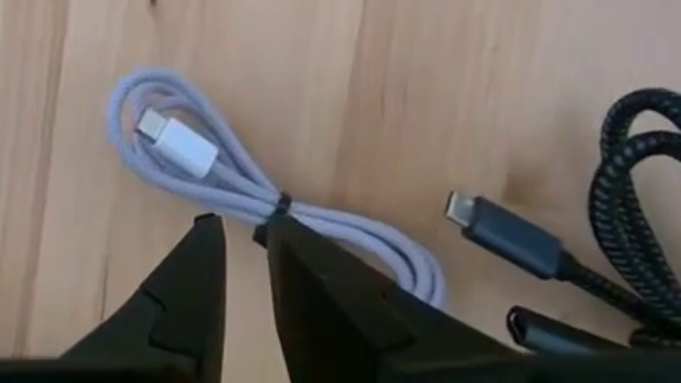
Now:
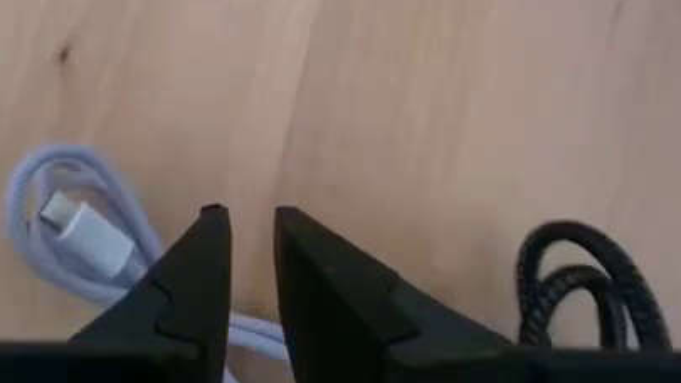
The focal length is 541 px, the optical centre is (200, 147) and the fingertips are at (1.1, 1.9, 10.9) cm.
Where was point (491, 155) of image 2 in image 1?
[573, 33]
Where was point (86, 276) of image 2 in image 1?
[181, 178]
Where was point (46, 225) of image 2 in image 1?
[143, 138]
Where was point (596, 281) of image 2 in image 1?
[672, 142]
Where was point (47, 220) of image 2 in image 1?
[144, 134]
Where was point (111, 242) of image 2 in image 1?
[198, 149]
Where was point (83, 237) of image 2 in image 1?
[173, 146]
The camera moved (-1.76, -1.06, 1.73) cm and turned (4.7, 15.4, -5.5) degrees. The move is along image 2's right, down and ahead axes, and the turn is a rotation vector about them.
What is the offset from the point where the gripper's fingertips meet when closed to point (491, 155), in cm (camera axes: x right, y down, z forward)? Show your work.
In image 1: (573, 33)
Lens distortion: small
Corrected for the turn = (573, 33) rotated by (-4.7, -15.4, 5.5) degrees = (391, 115)
Shift in x = 391 - 491 = -100 px
Pixels from centre = 391 - 200 = 191 px
Depth = (focal length · move right - pixels from centre · move ahead) / shift = (541 · (-1.76) - 191 · 1.73) / (-100) = (-952.16 - 330.43) / (-100) = -1282.59 / (-100) = 12.8 cm
Right of the camera = (x - centre x) · depth / focal length = (491 - 200) · 12.8 / 541 = 6.9 cm
Down from the camera = (y - centre y) · depth / focal length = (155 - 147) · 12.8 / 541 = 0.2 cm
From the fingertips = (right, down, depth) - fingertips = (6.9, 0.2, 12.8) - (1.1, 1.9, 10.9) = (5.8, -1.7, 1.9) cm
Would the fingertips close on that exact spot? no
